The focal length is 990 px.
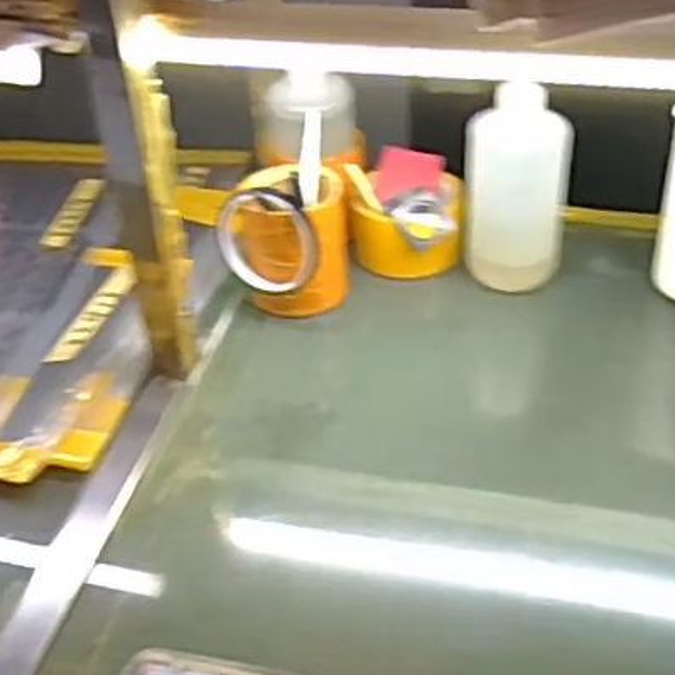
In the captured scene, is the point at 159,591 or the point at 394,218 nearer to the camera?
the point at 159,591

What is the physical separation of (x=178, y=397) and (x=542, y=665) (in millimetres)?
318

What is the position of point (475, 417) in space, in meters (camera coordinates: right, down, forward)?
(0.099, 0.058, 0.723)

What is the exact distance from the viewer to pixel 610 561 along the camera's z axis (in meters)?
0.616

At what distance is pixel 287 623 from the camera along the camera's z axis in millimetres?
617

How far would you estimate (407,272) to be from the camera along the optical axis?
84.1cm

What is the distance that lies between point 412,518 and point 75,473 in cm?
23.5

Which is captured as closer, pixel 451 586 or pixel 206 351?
pixel 451 586

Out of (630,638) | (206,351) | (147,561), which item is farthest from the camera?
(206,351)

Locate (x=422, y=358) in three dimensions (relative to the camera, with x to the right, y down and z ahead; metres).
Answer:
(0.069, 0.017, 0.816)

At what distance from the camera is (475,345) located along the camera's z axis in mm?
830

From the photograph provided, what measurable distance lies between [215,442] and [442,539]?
0.180 meters

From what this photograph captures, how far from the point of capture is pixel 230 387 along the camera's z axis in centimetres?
75.4

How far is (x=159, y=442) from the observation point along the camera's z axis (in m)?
0.709

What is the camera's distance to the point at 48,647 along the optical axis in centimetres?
58.7

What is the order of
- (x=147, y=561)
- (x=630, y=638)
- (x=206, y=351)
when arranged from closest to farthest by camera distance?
(x=630, y=638)
(x=147, y=561)
(x=206, y=351)

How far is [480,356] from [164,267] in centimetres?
28.0

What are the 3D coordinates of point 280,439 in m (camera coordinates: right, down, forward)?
(-0.042, 0.074, 0.719)

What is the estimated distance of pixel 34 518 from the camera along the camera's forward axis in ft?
2.186

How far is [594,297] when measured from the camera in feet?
2.735

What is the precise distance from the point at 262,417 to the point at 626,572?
272mm

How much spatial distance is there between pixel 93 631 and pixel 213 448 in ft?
0.529
